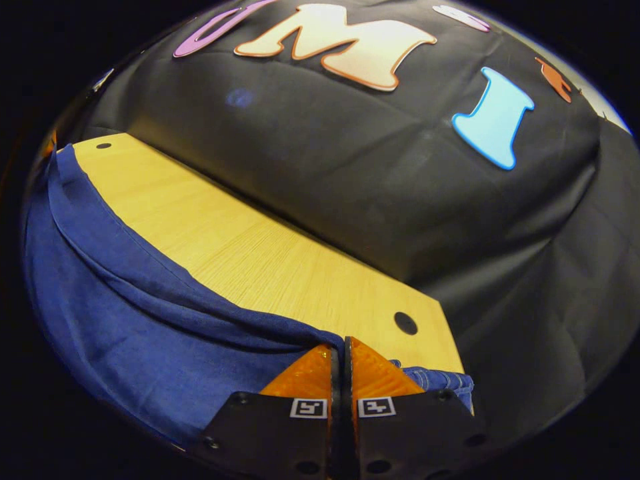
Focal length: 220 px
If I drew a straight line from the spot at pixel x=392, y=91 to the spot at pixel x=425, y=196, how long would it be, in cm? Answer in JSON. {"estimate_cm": 22.5}
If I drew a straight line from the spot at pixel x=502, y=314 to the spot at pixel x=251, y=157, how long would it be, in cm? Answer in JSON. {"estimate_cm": 85.3}
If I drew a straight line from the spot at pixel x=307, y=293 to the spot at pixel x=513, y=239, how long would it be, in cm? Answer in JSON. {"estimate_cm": 51.9}
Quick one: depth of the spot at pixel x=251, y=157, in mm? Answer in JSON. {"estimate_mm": 353}
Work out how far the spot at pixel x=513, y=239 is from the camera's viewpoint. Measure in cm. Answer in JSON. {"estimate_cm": 37.2}
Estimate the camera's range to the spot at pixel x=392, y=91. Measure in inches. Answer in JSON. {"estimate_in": 10.1}
